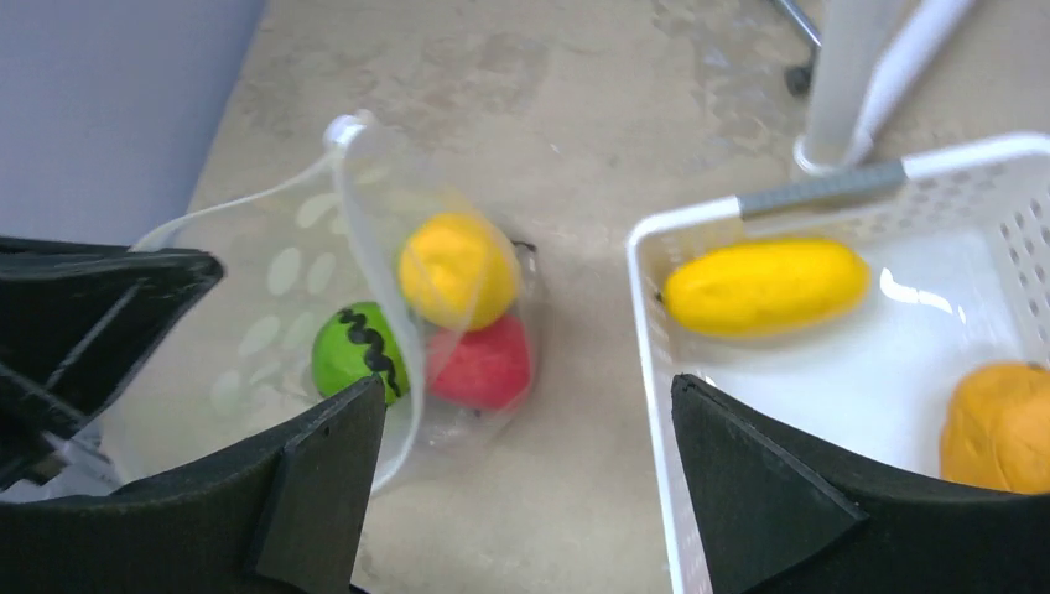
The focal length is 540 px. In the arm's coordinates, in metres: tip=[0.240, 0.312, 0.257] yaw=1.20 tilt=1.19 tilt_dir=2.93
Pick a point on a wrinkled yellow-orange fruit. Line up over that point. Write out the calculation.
Wrinkled yellow-orange fruit: at (997, 427)
Going straight down, the gripper lands at: (669, 456)
Gap right in the picture ≈ 0.161 m
Gap up in the picture ≈ 0.003 m
Picture right, in the arm's axes = (cos(yaw), sin(yaw)) = (cos(1.20), sin(1.20)) = (0.362, 0.932)
Picture up, in the arm's axes = (-sin(yaw), cos(yaw)) = (-0.932, 0.362)
Move = gap right × picture right + gap up × picture up = 0.161 × (0.362, 0.932) + 0.003 × (-0.932, 0.362) = (0.055, 0.151) m
New position = tip + move = (0.240, 0.312) + (0.055, 0.151) = (0.295, 0.463) m
Distance to move = √(0.055² + 0.151²) = 0.161 m
Already lined up (within 0.02 m)? 0.161 ≥ 0.02, so no
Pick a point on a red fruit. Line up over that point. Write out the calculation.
Red fruit: at (483, 378)
Going straight down, the gripper lands at: (669, 456)
Gap right in the picture ≈ -0.099 m
Gap up in the picture ≈ 0.046 m
Picture right, in the arm's axes = (cos(yaw), sin(yaw)) = (cos(1.20), sin(1.20)) = (0.362, 0.932)
Picture up, in the arm's axes = (-sin(yaw), cos(yaw)) = (-0.932, 0.362)
Move = gap right × picture right + gap up × picture up = -0.099 × (0.362, 0.932) + 0.046 × (-0.932, 0.362) = (-0.079, -0.076) m
New position = tip + move = (0.240, 0.312) + (-0.079, -0.076) = (0.161, 0.236) m
Distance to move = √((-0.079)² + (-0.076)²) = 0.110 m
Already lined up (within 0.02 m)? 0.110 ≥ 0.02, so no
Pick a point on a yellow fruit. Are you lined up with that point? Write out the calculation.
Yellow fruit: at (763, 287)
Going straight down, the gripper lands at: (669, 456)
Gap right in the picture ≈ 0.070 m
Gap up in the picture ≈ 0.083 m
Picture right, in the arm's axes = (cos(yaw), sin(yaw)) = (cos(1.20), sin(1.20)) = (0.362, 0.932)
Picture up, in the arm's axes = (-sin(yaw), cos(yaw)) = (-0.932, 0.362)
Move = gap right × picture right + gap up × picture up = 0.070 × (0.362, 0.932) + 0.083 × (-0.932, 0.362) = (-0.052, 0.095) m
New position = tip + move = (0.240, 0.312) + (-0.052, 0.095) = (0.188, 0.407) m
Distance to move = √((-0.052)² + 0.095²) = 0.108 m
Lined up (within 0.02 m)? 0.108 ≥ 0.02, so no
